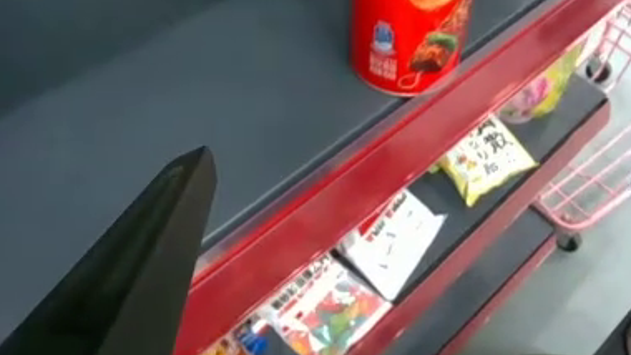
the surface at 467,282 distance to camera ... 109.3 centimetres
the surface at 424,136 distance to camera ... 31.9 centimetres
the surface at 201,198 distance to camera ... 12.0 centimetres
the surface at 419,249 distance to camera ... 69.8 centimetres
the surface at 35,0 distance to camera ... 37.3 centimetres
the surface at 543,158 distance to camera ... 78.7 centimetres
